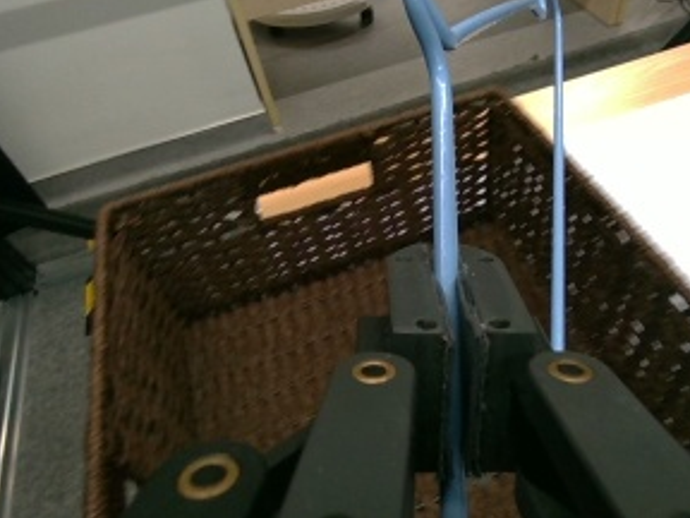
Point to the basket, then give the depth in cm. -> column 192, row 286, 37.5 centimetres
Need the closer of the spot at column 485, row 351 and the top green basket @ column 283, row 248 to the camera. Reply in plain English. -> I can't tell, because I don't see any top green basket.
